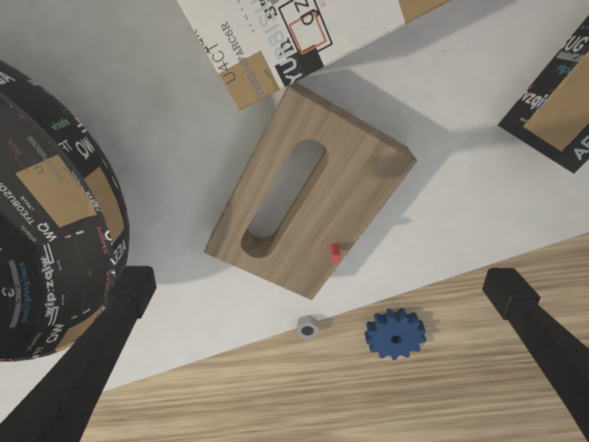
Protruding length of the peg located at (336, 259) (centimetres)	1cm
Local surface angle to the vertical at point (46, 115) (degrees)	3°
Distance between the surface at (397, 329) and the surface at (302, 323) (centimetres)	6cm
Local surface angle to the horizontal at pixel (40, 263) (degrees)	31°
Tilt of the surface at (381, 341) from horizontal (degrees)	0°
